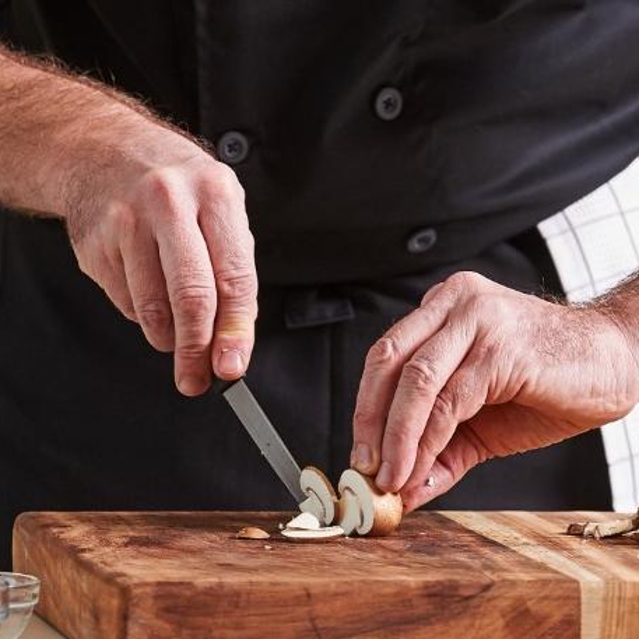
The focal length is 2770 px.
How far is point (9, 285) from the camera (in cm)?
187.5
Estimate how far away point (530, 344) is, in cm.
153.1
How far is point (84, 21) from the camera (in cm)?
182.1
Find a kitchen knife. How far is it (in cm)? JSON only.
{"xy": [264, 435], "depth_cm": 157.7}
